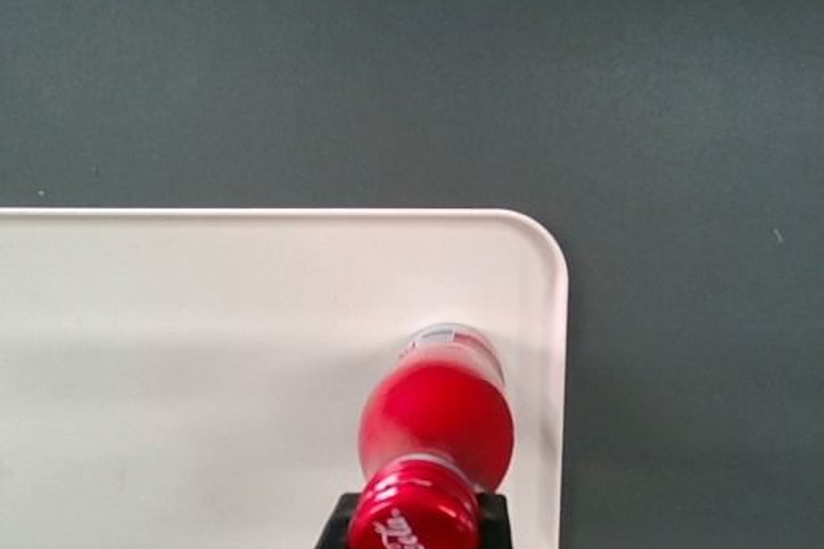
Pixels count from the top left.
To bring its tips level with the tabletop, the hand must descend 15cm.
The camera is 30cm above the tabletop.
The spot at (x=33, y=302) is 0cm above the tabletop.
